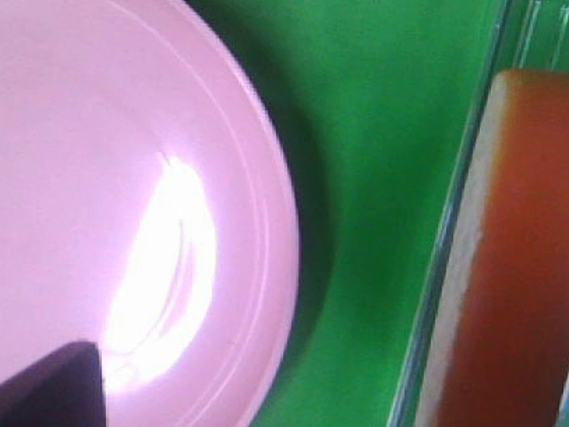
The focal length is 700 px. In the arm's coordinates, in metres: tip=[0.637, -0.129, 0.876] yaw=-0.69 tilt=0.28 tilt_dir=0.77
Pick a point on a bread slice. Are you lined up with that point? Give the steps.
Bread slice: pixel (530, 223)
Spot straight below the gripper: (352, 271)
Gap right in the picture ≈ 0.027 m
Gap up in the picture ≈ 0.030 m
Picture right, in the arm's axes = (cos(yaw), sin(yaw)) = (cos(-0.69), sin(-0.69)) = (0.771, -0.637)
Picture up, in the arm's axes = (-sin(yaw), cos(yaw)) = (0.637, 0.771)
Move = gap right × picture right + gap up × picture up = 0.027 × (0.771, -0.637) + 0.030 × (0.637, 0.771) = (0.040, 0.006) m
Goal = tip + move = (0.637, -0.129) + (0.040, 0.006) = (0.677, -0.123) m
Distance to move = √(0.040² + 0.006²) = 0.040 m
Lined up (within 0.02 m)? 0.040 ≥ 0.02, so no
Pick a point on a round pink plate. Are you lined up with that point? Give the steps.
Round pink plate: pixel (109, 196)
Spot straight below the gripper: (352, 271)
Gap right in the picture ≈ -0.083 m
Gap up in the picture ≈ 0.027 m
Picture right, in the arm's axes = (cos(yaw), sin(yaw)) = (cos(-0.69), sin(-0.69)) = (0.771, -0.637)
Picture up, in the arm's axes = (-sin(yaw), cos(yaw)) = (0.637, 0.771)
Move = gap right × picture right + gap up × picture up = -0.083 × (0.771, -0.637) + 0.027 × (0.637, 0.771) = (-0.047, 0.074) m
Goal = tip + move = (0.637, -0.129) + (-0.047, 0.074) = (0.590, -0.055) m
Distance to move = √((-0.047)² + 0.074²) = 0.088 m
Lined up (within 0.02 m)? 0.088 ≥ 0.02, so no
